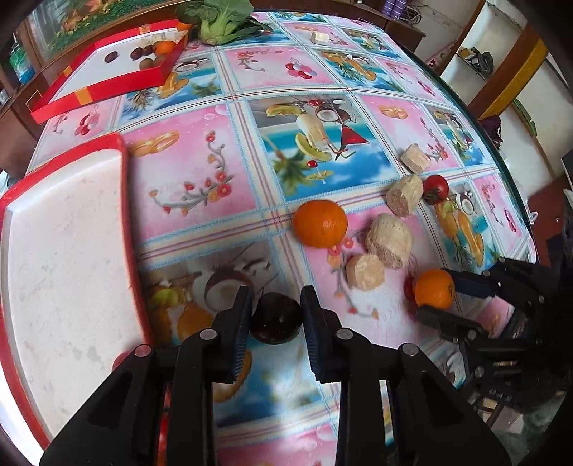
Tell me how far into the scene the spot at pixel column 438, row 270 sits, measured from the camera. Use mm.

~132 millimetres

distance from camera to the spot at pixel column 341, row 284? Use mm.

~151 millimetres

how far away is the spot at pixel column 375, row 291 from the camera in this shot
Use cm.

~15.2 centimetres

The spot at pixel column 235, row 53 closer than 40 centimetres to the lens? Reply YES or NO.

YES

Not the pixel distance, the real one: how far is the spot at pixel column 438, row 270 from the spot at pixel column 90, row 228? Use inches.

~11.0 inches

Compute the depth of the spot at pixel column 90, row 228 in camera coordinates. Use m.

~0.135 metres

